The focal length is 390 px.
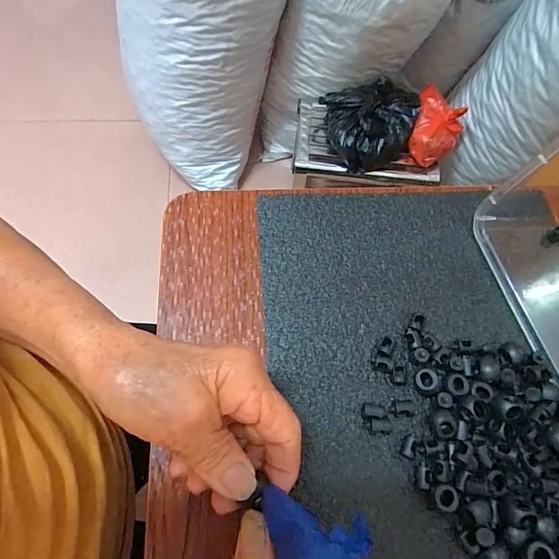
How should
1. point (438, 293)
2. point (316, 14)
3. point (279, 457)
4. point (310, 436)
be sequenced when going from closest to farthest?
point (279, 457)
point (310, 436)
point (438, 293)
point (316, 14)

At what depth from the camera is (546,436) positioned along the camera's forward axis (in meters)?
0.235

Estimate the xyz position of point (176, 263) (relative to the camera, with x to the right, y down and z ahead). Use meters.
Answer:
(-0.079, -0.013, 0.305)

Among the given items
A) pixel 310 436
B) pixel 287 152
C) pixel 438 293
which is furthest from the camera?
pixel 287 152

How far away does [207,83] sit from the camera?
0.759 meters

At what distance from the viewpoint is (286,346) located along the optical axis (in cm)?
27.0

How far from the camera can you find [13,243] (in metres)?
0.250

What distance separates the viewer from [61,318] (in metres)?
0.203

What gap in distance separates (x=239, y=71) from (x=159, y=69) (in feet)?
0.492

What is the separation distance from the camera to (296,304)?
0.929 feet

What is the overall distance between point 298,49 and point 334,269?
2.242ft

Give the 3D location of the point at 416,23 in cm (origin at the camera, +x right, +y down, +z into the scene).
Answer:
(23.7, -44.3, 68.4)

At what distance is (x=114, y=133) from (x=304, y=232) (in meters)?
0.952

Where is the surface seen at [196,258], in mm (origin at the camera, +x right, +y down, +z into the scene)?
(-64, -16, 305)

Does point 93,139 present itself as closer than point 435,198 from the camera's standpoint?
No

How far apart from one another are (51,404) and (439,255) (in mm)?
305

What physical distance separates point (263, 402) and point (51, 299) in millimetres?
128

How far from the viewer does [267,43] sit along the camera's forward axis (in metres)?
0.749

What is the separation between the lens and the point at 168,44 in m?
0.701

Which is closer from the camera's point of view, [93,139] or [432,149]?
[432,149]

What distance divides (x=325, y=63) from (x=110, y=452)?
2.588ft

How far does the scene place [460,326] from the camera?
286mm

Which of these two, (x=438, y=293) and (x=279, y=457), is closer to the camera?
(x=279, y=457)
